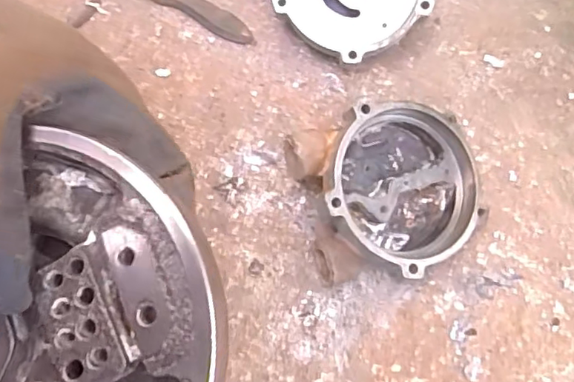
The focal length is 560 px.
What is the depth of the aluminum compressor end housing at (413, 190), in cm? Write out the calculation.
Edges: (403, 101), (404, 279)
Physical size ≈ 18.3 cm
Apparent size = √((404 - 403)² + (279 - 101)²) = 178 px
Distance from the camera = focal length · physical size / apparent size = 560 · 18.3 / 178 = 57.6 cm
